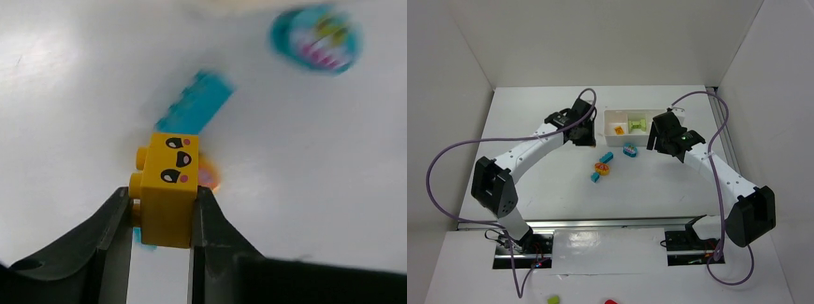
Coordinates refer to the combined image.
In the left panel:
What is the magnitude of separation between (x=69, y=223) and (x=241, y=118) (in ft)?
0.548

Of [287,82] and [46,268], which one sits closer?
[46,268]

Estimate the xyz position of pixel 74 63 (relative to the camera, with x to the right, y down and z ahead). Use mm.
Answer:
(-94, -65, 261)

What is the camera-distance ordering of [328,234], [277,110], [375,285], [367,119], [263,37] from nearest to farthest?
[375,285] → [263,37] → [277,110] → [367,119] → [328,234]

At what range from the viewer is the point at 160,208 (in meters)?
0.135

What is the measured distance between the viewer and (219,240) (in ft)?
0.298

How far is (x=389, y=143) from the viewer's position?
0.360 metres

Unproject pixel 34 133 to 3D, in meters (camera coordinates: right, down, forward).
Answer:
(-0.128, -0.014, 0.267)

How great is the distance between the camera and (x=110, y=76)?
0.890ft

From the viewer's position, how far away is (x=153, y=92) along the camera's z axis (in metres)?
0.284

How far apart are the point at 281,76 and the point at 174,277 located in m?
0.203

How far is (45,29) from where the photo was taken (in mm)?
250

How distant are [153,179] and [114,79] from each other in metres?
0.161

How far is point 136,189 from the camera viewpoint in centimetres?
13.8

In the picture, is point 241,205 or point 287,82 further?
point 241,205

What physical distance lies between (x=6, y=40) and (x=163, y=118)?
12.5 cm

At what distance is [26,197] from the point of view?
27.9cm

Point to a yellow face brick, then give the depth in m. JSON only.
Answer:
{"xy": [169, 192], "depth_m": 0.132}
